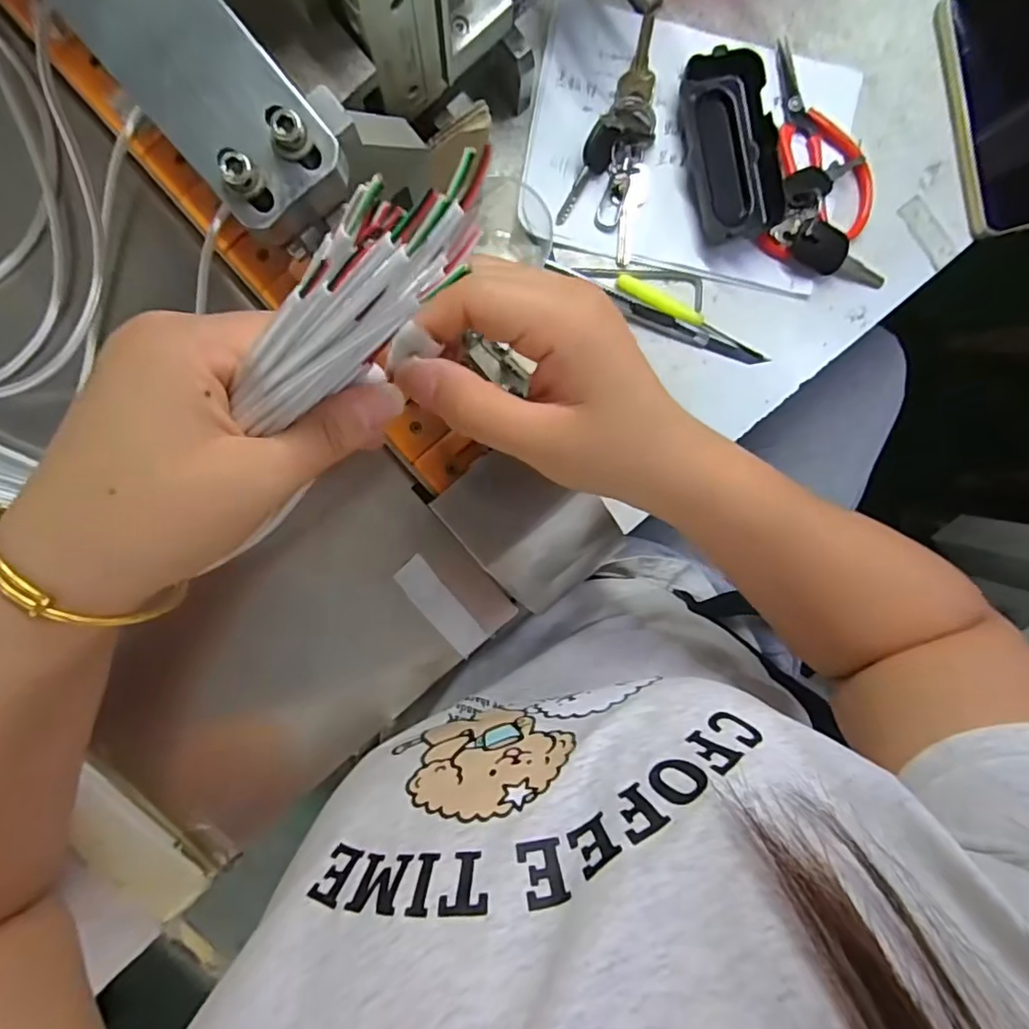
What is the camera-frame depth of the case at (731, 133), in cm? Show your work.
Edge pixels: (719, 45), (752, 240)
Real size across the line of sight: about 12.9 cm
Size in the image = sqrt((752 - 719)^2 + (240 - 45)^2) = 198 px
Focal length: about 570 px
Distance from the camera = focal length * real size / size in the image = 570 * 12.9 / 198 = 37.1 cm
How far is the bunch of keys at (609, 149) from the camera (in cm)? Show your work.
Edge pixels: (644, 0), (596, 227)
Real size across the line of sight: about 15.0 cm
Size in the image = sqrt((644 - 596)^2 + (227 - 0)^2) = 232 px
Distance from the camera = focal length * real size / size in the image = 570 * 15.0 / 232 = 36.9 cm
